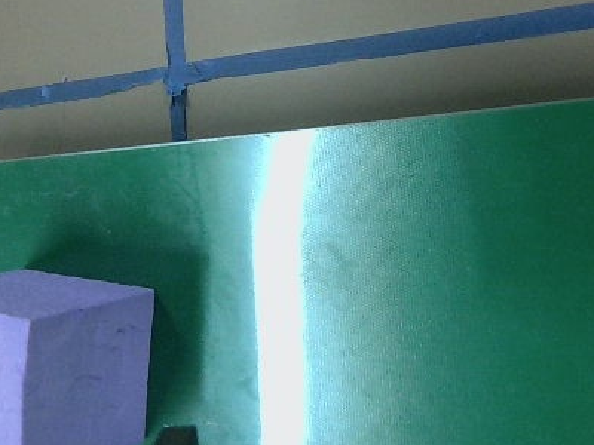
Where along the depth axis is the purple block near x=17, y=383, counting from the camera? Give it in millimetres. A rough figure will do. ~220 mm.
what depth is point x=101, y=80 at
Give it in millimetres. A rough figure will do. ~354 mm.
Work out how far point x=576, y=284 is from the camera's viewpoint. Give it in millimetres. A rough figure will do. ~206 mm.
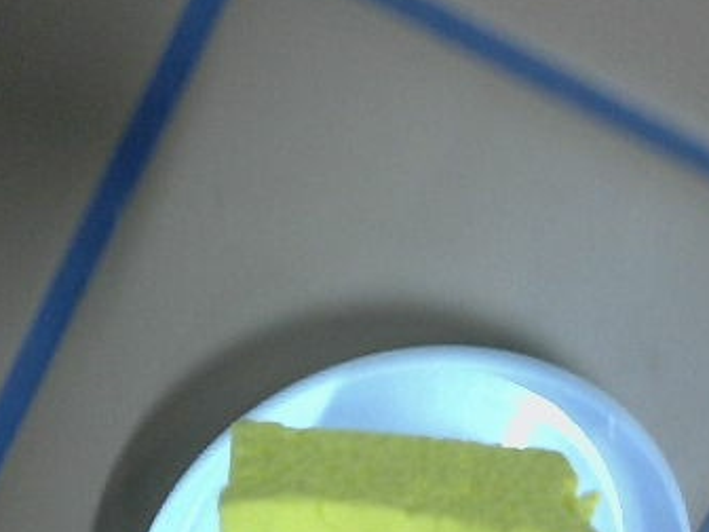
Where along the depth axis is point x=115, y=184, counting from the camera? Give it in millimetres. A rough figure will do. ~283 mm.
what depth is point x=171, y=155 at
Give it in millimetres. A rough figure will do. ~285 mm.
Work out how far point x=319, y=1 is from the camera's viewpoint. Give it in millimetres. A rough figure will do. ~282 mm.
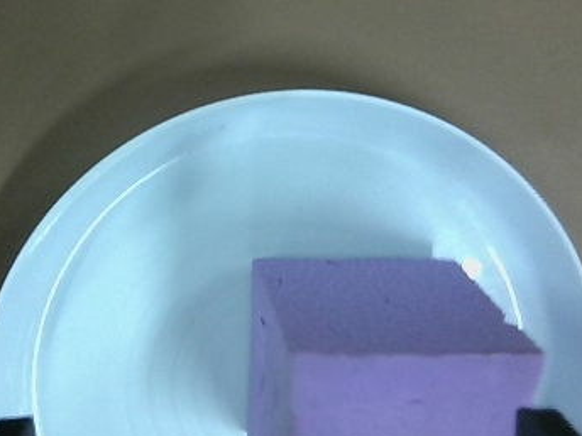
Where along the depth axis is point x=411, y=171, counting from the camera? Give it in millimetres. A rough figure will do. ~249 mm.
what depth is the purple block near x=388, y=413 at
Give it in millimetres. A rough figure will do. ~194 mm.
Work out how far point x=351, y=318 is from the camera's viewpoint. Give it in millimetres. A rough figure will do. ~210 mm.
